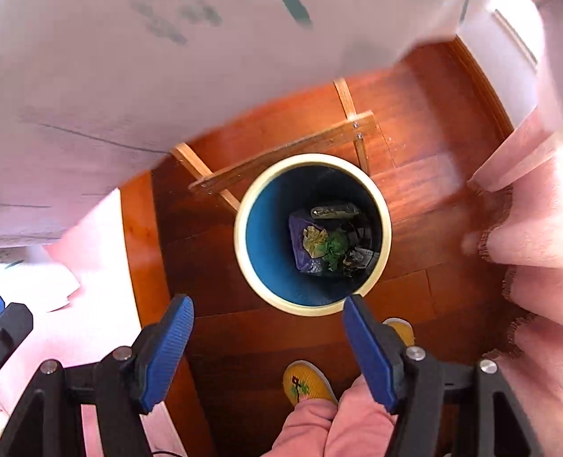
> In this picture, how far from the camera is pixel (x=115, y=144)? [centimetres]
12.5 centimetres
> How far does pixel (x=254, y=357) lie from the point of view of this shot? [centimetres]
66.6 centimetres
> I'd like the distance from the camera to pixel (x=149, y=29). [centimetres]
6.4 centimetres
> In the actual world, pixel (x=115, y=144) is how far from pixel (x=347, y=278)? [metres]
0.479 metres
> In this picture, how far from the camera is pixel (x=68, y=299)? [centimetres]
33.3 centimetres
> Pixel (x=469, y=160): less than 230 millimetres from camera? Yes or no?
No
